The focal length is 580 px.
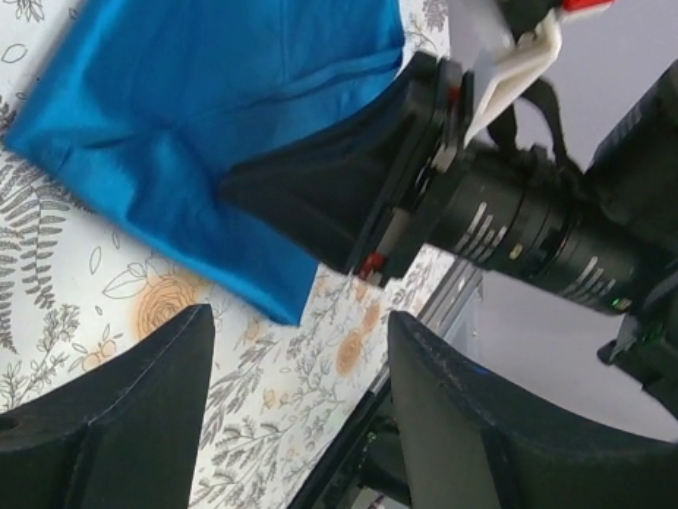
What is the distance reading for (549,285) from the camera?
278mm

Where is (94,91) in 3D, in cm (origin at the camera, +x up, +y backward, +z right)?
(6.7, -22.9, -10.0)

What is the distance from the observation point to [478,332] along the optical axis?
0.800m

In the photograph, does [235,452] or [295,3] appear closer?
[295,3]

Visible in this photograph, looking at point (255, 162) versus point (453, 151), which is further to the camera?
point (255, 162)

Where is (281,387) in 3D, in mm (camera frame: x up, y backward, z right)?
(-95, -411, -41)

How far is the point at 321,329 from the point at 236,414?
0.326ft

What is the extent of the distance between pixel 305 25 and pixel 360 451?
1.222 ft

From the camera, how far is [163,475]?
98 mm

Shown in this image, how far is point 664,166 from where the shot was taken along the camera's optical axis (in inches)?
8.69

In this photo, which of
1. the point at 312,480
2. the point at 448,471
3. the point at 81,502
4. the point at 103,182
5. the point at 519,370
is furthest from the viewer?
the point at 519,370

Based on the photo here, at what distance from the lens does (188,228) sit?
29.0 centimetres

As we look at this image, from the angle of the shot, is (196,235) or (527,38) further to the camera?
(196,235)

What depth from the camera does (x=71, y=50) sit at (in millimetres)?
216

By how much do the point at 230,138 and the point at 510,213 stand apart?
14.8 cm

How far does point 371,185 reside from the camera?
263 mm

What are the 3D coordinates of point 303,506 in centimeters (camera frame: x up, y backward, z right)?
(-21.0, -47.7, -2.9)

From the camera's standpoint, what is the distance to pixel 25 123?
206mm

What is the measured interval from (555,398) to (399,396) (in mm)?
745

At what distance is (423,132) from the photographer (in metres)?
0.235

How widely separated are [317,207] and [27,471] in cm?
23.7

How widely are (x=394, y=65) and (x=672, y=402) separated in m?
0.264

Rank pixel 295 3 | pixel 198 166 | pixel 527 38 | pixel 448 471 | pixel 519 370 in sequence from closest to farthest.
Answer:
pixel 448 471
pixel 527 38
pixel 198 166
pixel 295 3
pixel 519 370
